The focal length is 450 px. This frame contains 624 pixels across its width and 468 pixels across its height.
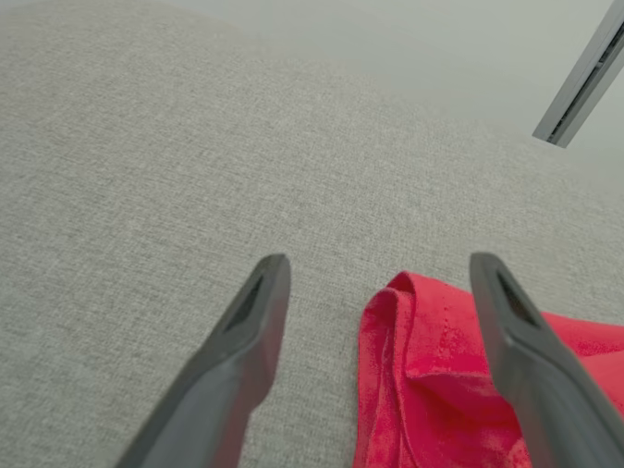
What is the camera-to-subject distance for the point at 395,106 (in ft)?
1.179

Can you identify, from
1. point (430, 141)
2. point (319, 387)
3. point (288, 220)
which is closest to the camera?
point (319, 387)

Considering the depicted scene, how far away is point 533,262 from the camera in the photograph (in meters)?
0.237

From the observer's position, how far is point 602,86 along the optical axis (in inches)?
25.72

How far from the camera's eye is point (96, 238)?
0.195 metres

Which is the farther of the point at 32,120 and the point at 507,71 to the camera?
the point at 507,71

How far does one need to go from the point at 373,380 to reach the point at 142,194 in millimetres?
131

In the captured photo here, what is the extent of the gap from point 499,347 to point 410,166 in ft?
0.723

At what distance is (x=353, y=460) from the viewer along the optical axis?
0.146 meters

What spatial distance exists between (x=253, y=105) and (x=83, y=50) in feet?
0.380

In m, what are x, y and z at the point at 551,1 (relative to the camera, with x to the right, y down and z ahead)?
(0.346, -0.342, 0.609)

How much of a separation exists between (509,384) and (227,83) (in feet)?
0.944

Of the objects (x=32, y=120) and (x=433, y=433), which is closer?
(x=433, y=433)

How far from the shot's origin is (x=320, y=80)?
361mm

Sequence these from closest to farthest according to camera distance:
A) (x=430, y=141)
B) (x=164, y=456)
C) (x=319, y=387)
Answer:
(x=164, y=456) < (x=319, y=387) < (x=430, y=141)

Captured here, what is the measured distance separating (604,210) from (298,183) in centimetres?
23.2

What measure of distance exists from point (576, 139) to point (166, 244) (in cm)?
74.7

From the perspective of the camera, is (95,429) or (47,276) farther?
(47,276)

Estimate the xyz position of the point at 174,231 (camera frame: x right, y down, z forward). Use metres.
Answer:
(-0.057, -0.001, 0.203)

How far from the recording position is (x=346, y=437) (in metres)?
0.152

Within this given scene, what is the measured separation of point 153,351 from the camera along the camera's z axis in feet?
0.538

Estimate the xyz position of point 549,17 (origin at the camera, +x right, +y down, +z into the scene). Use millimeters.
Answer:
(350, -325, 622)

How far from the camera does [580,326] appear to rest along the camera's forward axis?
0.196 meters
